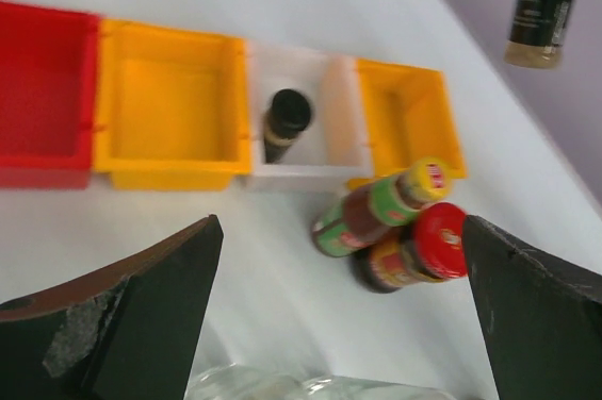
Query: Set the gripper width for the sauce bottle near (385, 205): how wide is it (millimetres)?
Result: About 41 millimetres
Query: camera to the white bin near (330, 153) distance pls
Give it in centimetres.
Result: About 48 centimetres
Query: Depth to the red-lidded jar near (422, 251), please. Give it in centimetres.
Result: About 34 centimetres
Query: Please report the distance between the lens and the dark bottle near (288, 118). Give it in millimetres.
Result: About 359 millimetres
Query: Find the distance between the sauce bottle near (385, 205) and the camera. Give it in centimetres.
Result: About 33 centimetres
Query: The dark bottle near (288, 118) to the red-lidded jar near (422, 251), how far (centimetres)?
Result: About 16 centimetres
